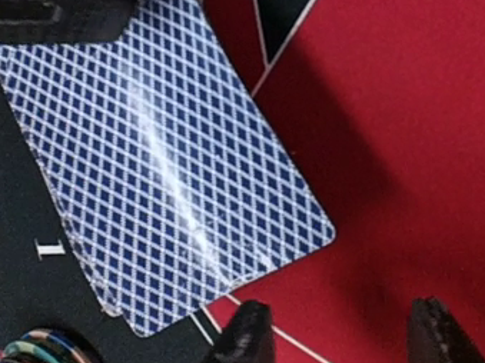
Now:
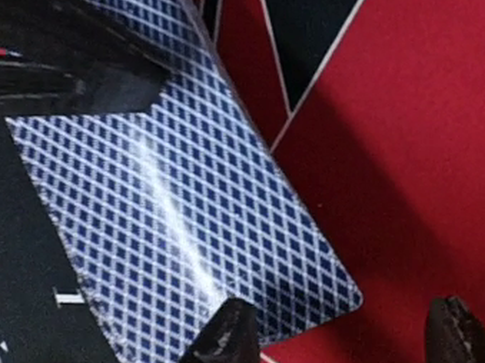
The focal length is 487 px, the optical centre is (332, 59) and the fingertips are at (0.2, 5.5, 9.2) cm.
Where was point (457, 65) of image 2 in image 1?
[425, 24]
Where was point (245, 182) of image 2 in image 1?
[226, 123]
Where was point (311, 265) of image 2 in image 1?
[287, 201]
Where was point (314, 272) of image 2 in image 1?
[290, 208]
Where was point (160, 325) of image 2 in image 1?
[142, 266]
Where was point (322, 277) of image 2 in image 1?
[297, 213]
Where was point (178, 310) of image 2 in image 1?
[158, 251]
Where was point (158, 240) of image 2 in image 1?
[141, 177]
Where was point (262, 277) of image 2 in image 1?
[240, 216]
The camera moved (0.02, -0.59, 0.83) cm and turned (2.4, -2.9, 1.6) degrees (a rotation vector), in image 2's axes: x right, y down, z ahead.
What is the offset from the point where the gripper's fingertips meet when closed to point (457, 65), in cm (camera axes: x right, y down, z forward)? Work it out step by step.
In image 1: (425, 24)
Lens distortion: small
Corrected for the turn = (425, 24) rotated by (-2.4, 2.9, -1.6) degrees = (450, 41)
Disparity in y = 41 - 65 = -24 px
Pixels from centre = 41 - 59 = -18 px
Depth = (focal length · move down - pixels from centre · move ahead) / disparity = (487 · (-0.59) - (-18) · 0.83) / (-24) = (-287.33 - (-14.94)) / (-24) = -272.39 / (-24) = 11.3 cm
Right of the camera = (x - centre x) · depth / focal length = (457 - 332) · 11.3 / 487 = 2.9 cm
Down from the camera = (y - centre y) · depth / focal length = (65 - 59) · 11.3 / 487 = 0.1 cm
From the fingertips = (right, down, depth) - fingertips = (2.9, 0.1, 11.3) - (0.2, 5.5, 9.2) = (2.7, -5.4, 2.1) cm
Between the fingers? no
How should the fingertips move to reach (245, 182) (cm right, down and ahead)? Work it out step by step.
In image 1: (226, 123)
Lens distortion: small
Corrected for the turn = (226, 123) rotated by (-2.4, 2.9, -1.6) degrees = (253, 146)
Disparity in y = 146 - 182 = -36 px
Pixels from centre = 146 - 59 = 87 px
Depth = (focal length · move down - pixels from centre · move ahead) / disparity = (487 · (-0.59) - 87 · 0.83) / (-36) = (-287.33 - 72.21) / (-36) = -359.54 / (-36) = 10.0 cm
Right of the camera = (x - centre x) · depth / focal length = (245 - 332) · 10.0 / 487 = -1.8 cm
Down from the camera = (y - centre y) · depth / focal length = (182 - 59) · 10.0 / 487 = 2.5 cm
From the fingertips = (right, down, depth) - fingertips = (-1.8, 2.5, 10.0) - (0.2, 5.5, 9.2) = (-2.0, -3.0, 0.8) cm
Between the fingers? no
